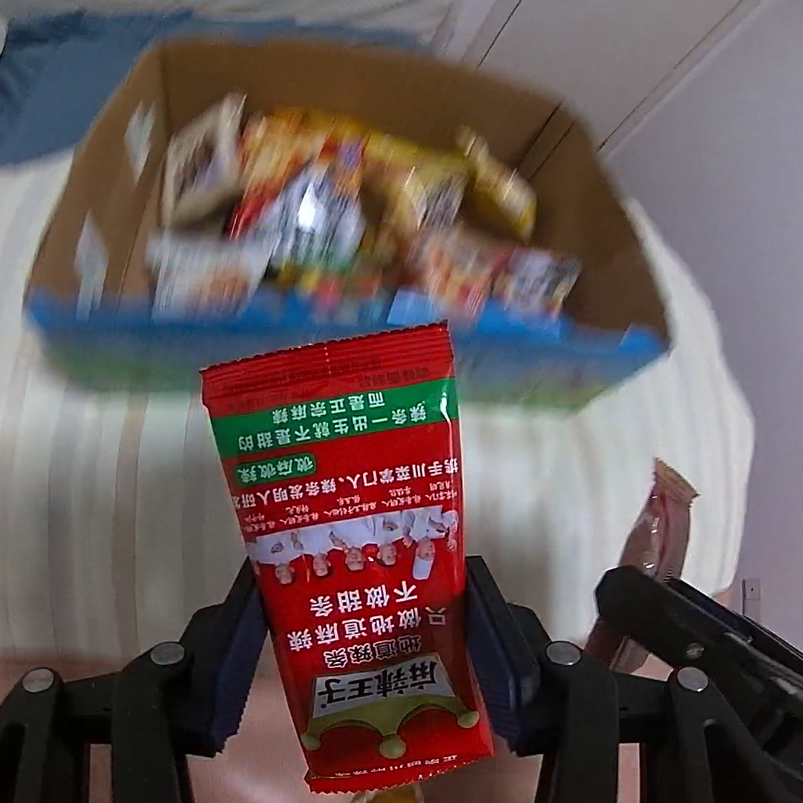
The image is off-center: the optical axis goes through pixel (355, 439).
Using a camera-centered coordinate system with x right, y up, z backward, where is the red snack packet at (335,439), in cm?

[-0.6, 0.2, -10.7]

